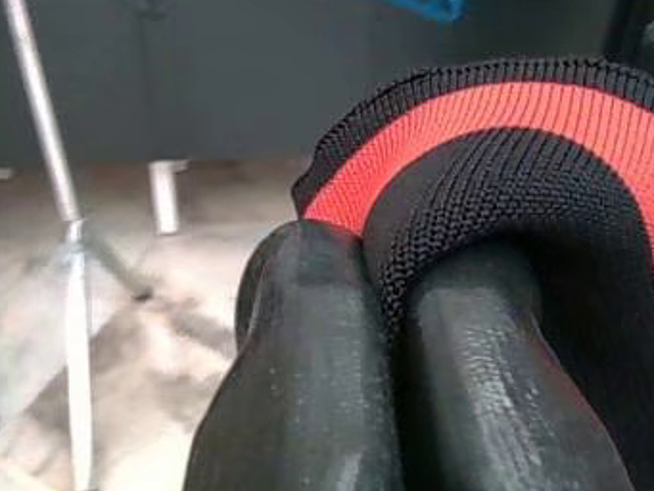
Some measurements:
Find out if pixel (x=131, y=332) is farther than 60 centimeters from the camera yes
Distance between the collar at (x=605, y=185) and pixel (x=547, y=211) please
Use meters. roughly 0.008 meters
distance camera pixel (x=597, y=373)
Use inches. 3.8 inches from the camera.
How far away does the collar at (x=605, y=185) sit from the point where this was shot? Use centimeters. About 8.8 centimeters.
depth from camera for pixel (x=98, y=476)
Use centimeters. Roughly 113.1 centimeters.
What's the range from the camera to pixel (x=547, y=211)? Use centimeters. About 8.5 centimeters.
